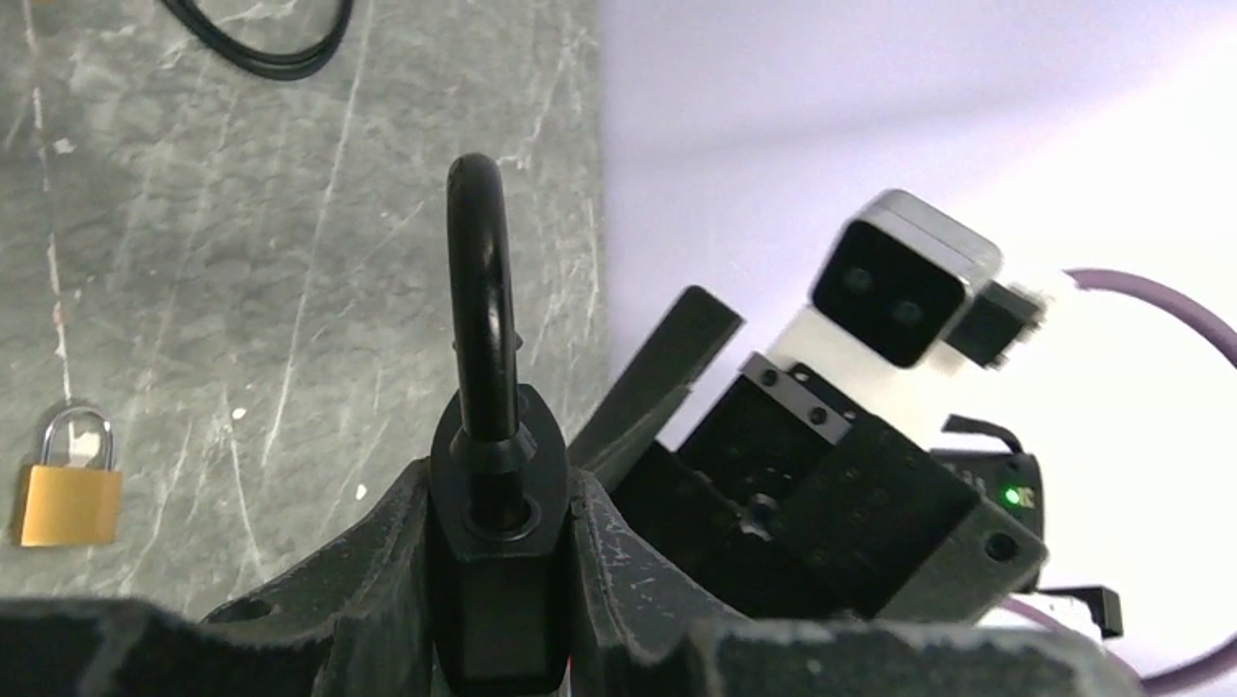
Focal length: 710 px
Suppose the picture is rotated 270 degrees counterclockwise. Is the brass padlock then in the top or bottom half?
top
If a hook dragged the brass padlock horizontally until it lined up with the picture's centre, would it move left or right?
right
